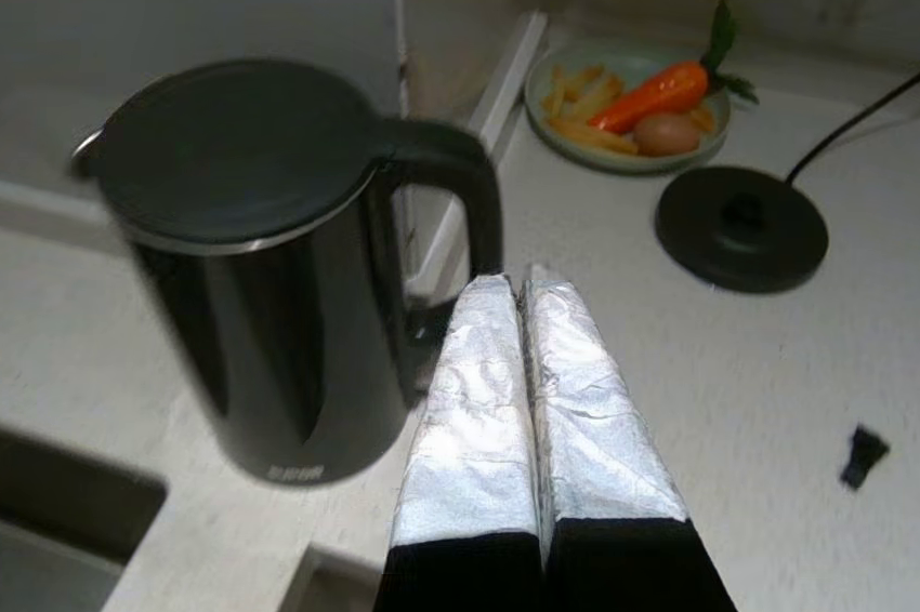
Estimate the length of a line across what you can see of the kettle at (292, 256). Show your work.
Physical size: about 17.0 cm
Edge pixels: (168, 325), (485, 151)
Size in pixels = sqrt((485 - 168)^2 + (325 - 151)^2) = 362 px
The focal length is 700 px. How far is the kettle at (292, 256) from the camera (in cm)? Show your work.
Depth = focal length * physical size / size in pixels = 700 * 17.0 / 362 = 32.9 cm
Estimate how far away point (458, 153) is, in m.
0.318
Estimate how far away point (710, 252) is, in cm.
57.4
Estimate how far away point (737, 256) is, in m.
0.572
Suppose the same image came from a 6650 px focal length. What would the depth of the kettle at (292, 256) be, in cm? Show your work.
Depth = focal length * physical size / size in pixels = 6650 * 17.0 / 362 = 312.3 cm
